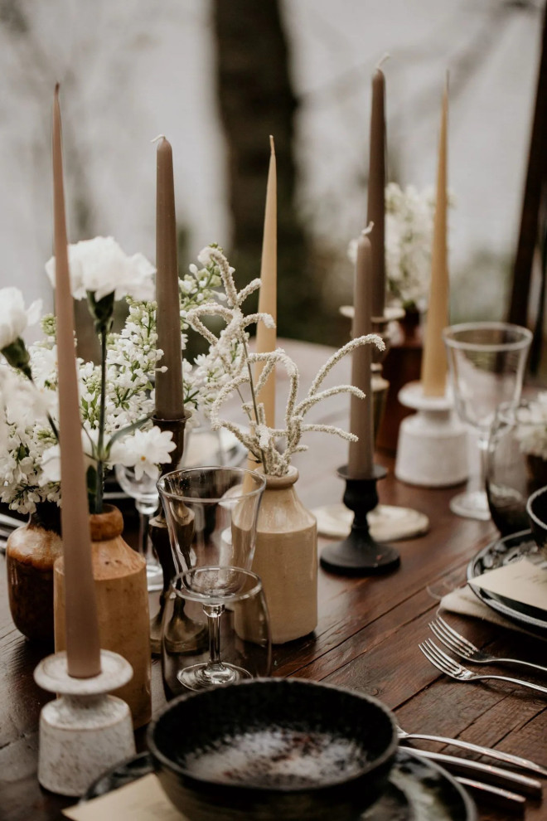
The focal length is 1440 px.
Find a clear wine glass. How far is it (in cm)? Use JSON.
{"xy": [484, 388], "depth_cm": 116.2}
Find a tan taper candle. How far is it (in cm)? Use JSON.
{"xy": [73, 457], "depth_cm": 72.5}
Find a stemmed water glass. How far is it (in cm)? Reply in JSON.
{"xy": [207, 553], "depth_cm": 82.6}
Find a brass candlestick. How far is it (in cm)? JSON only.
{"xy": [168, 554], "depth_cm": 88.9}
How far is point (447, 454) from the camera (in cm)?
121.4
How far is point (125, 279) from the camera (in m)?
0.74
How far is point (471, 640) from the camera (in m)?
0.91
